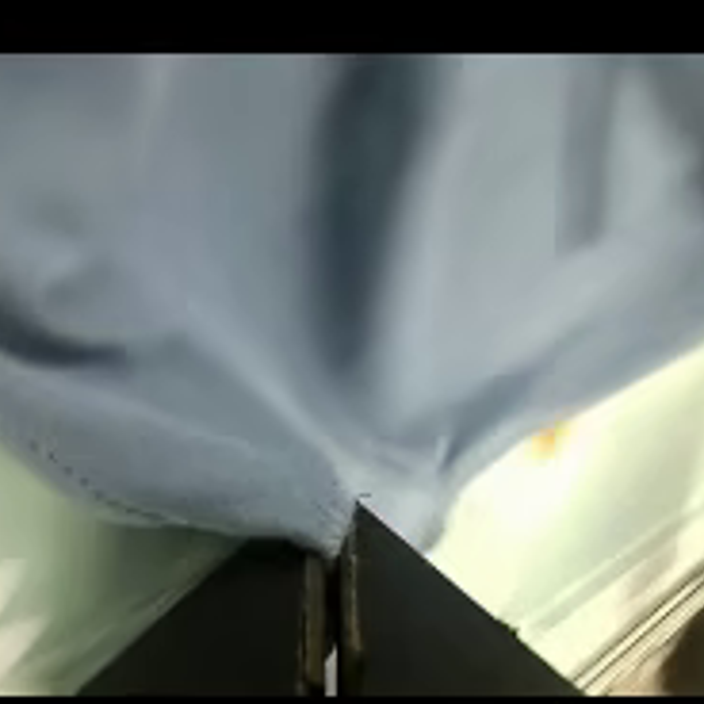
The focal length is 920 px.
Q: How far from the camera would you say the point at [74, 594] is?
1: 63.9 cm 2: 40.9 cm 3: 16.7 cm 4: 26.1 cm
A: 4
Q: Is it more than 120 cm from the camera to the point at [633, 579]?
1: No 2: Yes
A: 1
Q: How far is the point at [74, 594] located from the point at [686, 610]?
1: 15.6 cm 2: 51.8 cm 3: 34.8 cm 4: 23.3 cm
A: 2
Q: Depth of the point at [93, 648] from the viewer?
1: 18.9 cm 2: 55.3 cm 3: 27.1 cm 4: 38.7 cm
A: 3
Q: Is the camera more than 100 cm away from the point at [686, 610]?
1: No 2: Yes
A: 1
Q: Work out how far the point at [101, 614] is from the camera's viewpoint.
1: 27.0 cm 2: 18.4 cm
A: 1
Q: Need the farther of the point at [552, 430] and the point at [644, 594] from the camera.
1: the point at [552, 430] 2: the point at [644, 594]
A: 2
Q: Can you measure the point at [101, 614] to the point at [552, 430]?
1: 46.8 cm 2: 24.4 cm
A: 2
